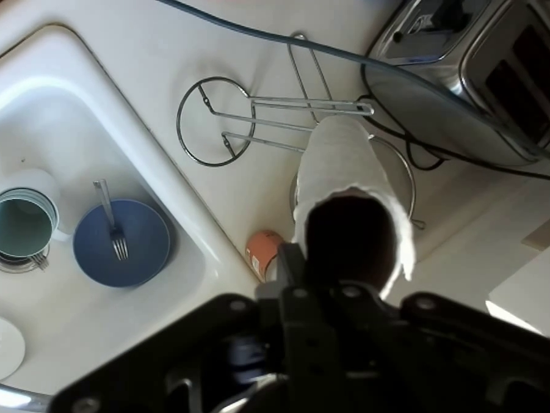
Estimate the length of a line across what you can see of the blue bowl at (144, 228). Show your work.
Physical span ≈ 17.1 cm
Edges: (72, 243), (170, 243)
Apparent span = 170 - 72 = 98 px
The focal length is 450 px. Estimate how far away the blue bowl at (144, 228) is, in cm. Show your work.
Depth = focal length · physical span / apparent span = 450 · 17.1 / 98 = 78.5 cm
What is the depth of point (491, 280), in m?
0.65
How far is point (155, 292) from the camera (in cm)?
82.1
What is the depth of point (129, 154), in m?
0.63
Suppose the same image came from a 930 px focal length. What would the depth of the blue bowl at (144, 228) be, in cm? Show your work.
Depth = focal length · physical span / apparent span = 930 · 17.1 / 98 = 162.3 cm
